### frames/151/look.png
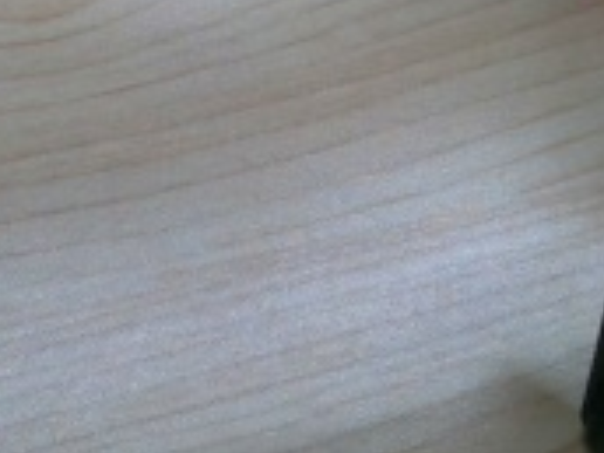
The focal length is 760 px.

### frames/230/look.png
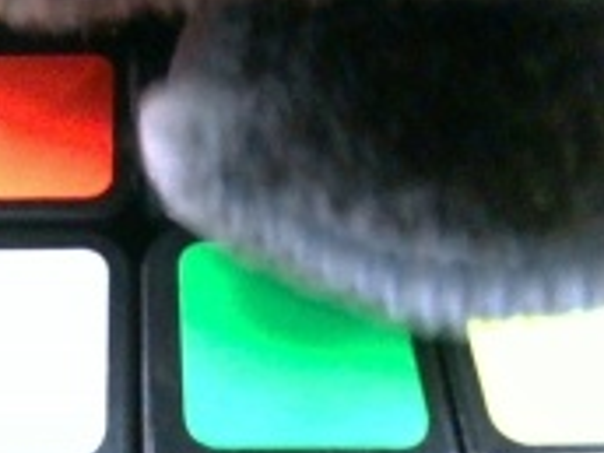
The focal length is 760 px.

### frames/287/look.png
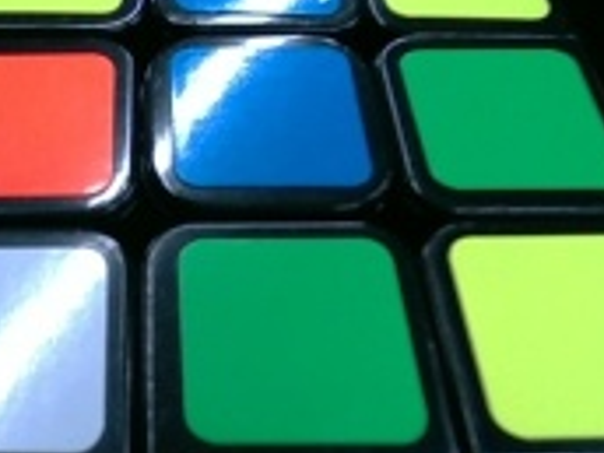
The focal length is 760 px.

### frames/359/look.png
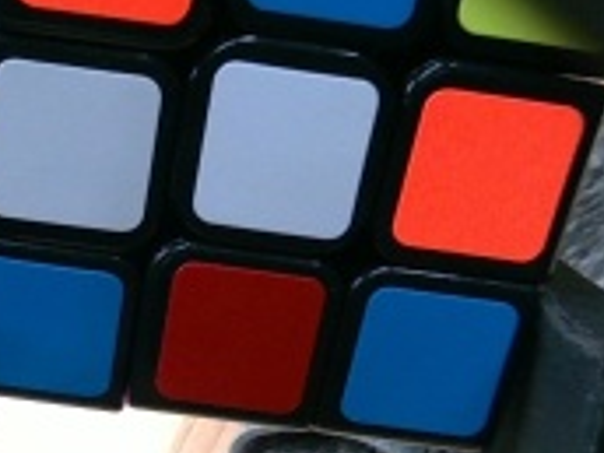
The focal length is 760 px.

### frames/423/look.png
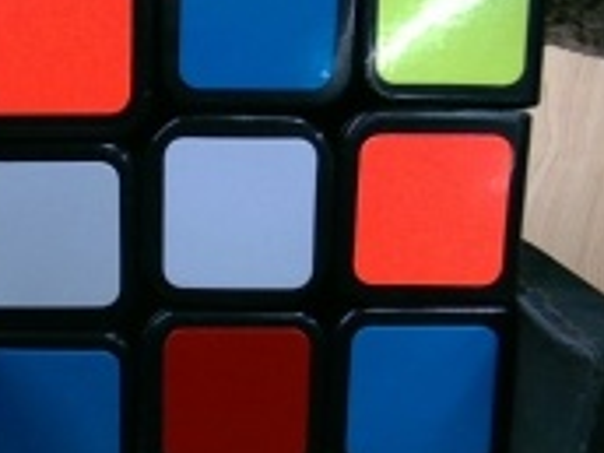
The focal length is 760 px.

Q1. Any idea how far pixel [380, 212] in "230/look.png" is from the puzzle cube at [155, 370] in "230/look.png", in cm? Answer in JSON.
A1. {"answer_cm": 2.7}

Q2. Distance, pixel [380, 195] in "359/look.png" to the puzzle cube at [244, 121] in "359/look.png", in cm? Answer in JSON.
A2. {"answer_cm": 1.6}

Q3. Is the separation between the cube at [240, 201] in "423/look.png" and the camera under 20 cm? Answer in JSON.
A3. {"answer": true}

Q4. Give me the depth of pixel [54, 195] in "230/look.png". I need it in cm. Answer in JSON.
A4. {"answer_cm": 6.9}

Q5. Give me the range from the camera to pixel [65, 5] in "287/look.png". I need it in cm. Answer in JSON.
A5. {"answer_cm": 8.1}

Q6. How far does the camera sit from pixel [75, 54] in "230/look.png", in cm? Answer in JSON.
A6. {"answer_cm": 7.9}

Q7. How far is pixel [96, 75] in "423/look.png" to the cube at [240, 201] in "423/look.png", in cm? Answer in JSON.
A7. {"answer_cm": 2.0}

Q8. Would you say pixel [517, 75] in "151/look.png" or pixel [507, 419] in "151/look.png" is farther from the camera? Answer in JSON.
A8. {"answer": "pixel [517, 75] in \"151/look.png\""}

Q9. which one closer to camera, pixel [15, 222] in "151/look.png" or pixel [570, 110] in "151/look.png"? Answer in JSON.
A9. {"answer": "pixel [15, 222] in \"151/look.png\""}

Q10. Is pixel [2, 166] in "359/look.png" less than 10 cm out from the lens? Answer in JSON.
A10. {"answer": true}

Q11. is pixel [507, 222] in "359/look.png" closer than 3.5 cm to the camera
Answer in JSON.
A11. {"answer": false}

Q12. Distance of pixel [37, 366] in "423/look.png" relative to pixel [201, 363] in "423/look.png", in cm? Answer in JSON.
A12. {"answer_cm": 1.8}

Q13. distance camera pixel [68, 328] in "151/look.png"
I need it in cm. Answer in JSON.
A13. {"answer_cm": 9.7}

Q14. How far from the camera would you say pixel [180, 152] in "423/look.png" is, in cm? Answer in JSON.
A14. {"answer_cm": 7.9}

